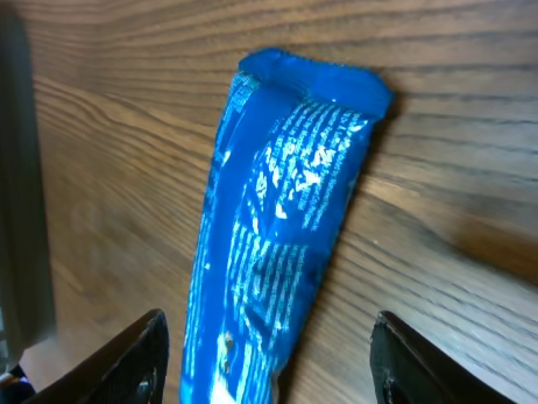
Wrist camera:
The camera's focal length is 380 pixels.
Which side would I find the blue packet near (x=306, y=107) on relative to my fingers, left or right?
right

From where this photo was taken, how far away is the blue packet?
about 112 mm

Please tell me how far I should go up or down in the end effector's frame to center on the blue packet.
47 mm up

